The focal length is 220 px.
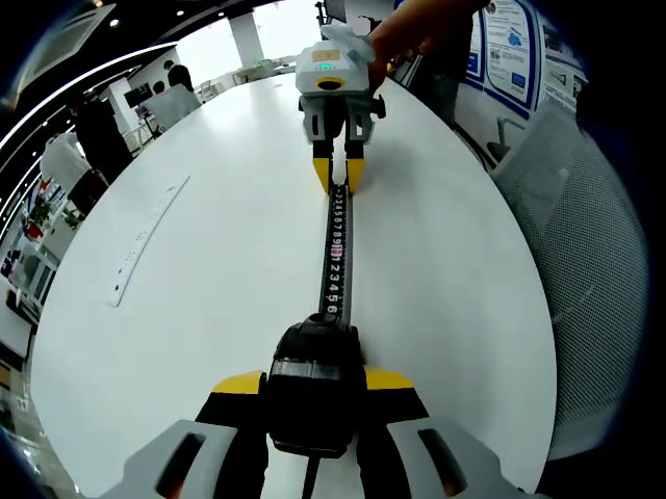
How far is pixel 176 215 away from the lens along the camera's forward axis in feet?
1.020

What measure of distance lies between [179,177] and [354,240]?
16.47 inches

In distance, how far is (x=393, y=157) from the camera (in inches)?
12.43

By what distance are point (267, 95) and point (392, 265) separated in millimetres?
919

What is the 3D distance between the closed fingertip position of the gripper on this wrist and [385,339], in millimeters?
76

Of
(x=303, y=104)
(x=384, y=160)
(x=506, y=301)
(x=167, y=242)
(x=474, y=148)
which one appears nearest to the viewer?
(x=506, y=301)

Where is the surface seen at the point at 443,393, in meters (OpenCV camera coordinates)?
(0.101, 0.107, 0.137)

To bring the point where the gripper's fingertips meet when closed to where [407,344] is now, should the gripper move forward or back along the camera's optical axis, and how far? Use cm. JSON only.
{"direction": "forward", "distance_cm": 5.1}

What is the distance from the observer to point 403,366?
0.157m

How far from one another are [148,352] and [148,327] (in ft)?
0.106

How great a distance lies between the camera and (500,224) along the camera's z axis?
219 millimetres

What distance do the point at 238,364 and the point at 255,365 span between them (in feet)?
0.054

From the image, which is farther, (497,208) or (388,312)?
(497,208)

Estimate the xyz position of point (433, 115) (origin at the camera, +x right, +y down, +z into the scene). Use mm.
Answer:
(301, -391, 434)

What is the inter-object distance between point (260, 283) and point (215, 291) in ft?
0.175

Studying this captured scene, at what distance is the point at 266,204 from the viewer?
28.4cm

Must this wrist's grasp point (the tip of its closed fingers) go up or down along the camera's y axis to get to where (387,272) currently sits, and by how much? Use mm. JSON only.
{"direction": "up", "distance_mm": 49}

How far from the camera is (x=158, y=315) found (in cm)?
21.0

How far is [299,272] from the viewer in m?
0.218

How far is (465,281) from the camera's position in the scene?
0.188m

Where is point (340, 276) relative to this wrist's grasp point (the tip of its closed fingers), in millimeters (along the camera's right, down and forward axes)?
(16, -46, 92)

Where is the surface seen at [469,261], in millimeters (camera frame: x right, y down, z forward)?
(161, -2, 199)

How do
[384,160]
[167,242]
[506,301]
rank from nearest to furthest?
[506,301] < [167,242] < [384,160]

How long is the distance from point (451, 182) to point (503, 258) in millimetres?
139

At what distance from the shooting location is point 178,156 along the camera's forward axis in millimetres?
480

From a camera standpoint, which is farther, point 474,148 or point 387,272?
point 474,148
